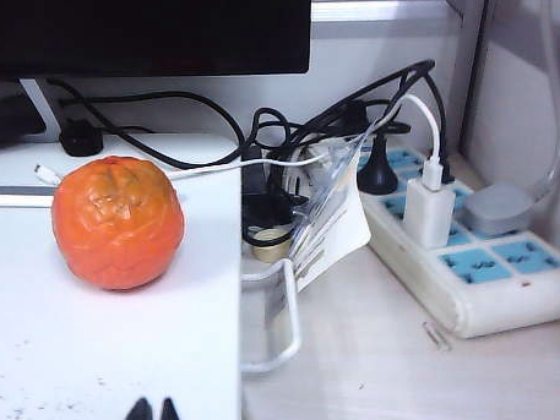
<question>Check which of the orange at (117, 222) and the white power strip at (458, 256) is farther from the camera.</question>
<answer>The white power strip.</answer>
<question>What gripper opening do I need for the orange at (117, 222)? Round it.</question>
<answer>7 cm.</answer>
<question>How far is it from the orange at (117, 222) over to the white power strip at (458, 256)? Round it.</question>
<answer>24 cm.</answer>
